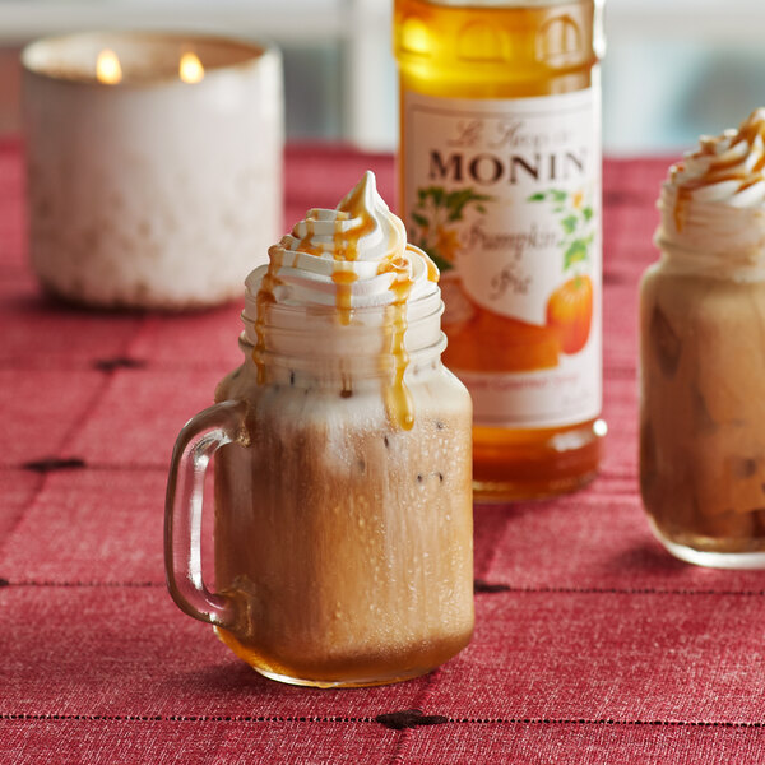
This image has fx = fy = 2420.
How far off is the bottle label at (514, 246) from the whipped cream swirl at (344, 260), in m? 0.18 metres.
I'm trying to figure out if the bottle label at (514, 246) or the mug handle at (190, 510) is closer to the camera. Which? The mug handle.
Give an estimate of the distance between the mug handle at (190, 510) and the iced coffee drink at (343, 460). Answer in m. 0.06 metres.
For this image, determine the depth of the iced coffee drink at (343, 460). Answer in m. 0.74 metres.
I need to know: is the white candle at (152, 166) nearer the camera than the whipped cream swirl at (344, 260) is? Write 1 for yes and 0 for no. 0
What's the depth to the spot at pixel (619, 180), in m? 1.33 metres.
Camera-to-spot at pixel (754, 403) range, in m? 0.83 metres.
